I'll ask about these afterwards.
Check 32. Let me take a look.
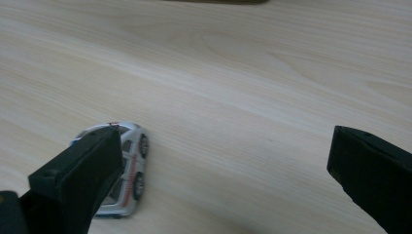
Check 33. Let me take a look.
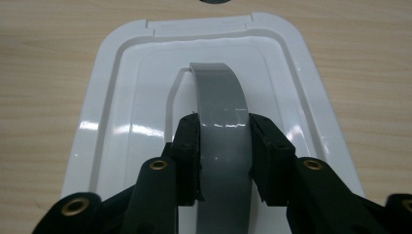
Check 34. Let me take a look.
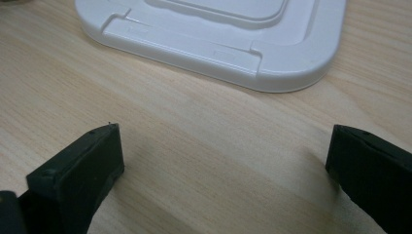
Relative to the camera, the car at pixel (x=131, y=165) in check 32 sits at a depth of 135 mm.
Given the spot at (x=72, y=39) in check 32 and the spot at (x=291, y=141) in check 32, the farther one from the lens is the spot at (x=72, y=39) in check 32.
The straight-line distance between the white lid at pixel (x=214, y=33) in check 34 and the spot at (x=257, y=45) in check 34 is 29 mm.
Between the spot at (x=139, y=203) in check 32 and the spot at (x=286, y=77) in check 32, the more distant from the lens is the spot at (x=286, y=77) in check 32.
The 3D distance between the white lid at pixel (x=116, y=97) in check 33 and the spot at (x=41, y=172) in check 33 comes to 72 mm.
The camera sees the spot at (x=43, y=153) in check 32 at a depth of 159 mm.
